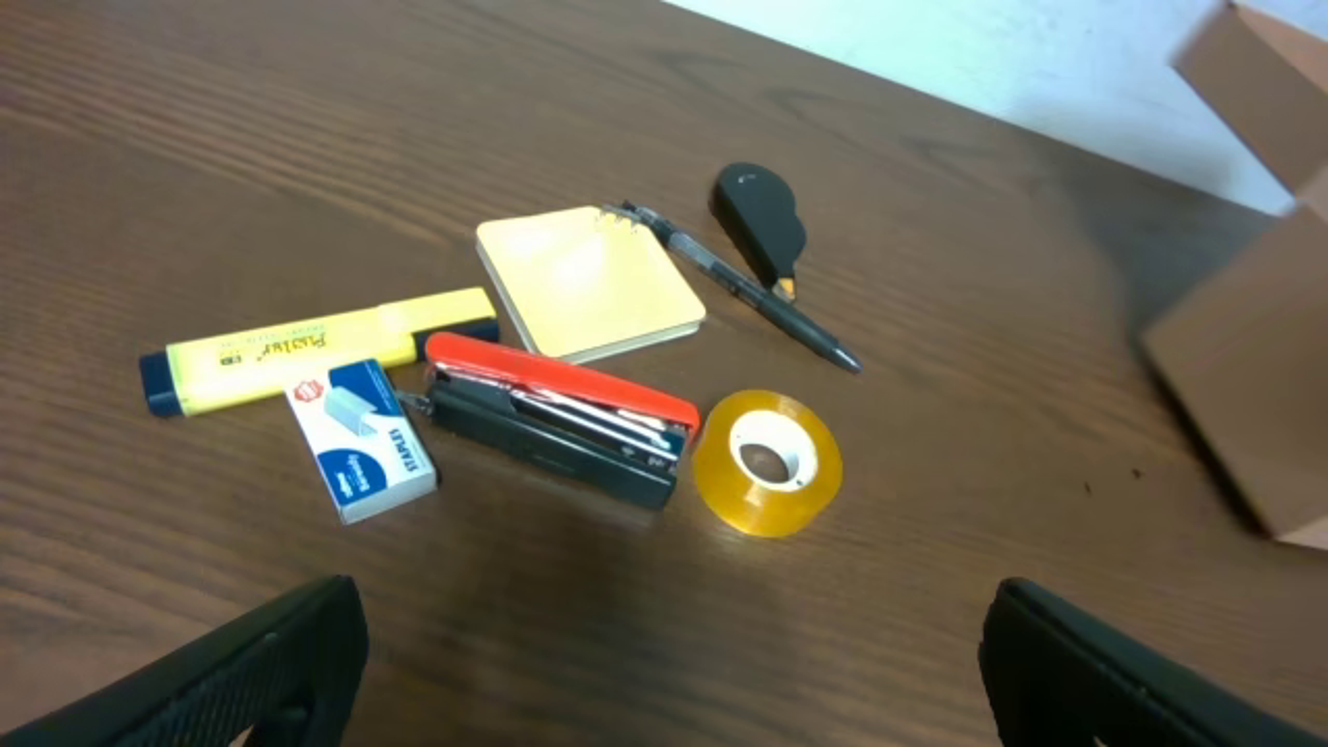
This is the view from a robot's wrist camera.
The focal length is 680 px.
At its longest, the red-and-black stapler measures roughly 9.6 cm.
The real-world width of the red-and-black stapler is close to 3.9 cm.
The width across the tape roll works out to 5.4 cm.
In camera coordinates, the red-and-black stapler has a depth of 24.2 cm.
